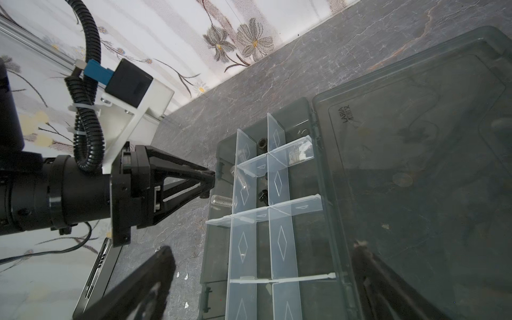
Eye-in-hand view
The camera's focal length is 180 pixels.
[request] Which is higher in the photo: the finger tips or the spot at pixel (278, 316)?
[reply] The finger tips are higher in the photo.
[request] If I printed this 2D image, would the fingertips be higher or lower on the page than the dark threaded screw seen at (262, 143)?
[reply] The fingertips are lower in the 2D image.
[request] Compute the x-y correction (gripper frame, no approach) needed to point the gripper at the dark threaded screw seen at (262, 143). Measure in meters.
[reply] Shift 0.002 m right and 0.048 m down.
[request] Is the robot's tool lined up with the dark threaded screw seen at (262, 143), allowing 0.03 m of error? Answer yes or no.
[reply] No
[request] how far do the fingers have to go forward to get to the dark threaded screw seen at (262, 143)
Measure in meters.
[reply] Something like 0.257 m.
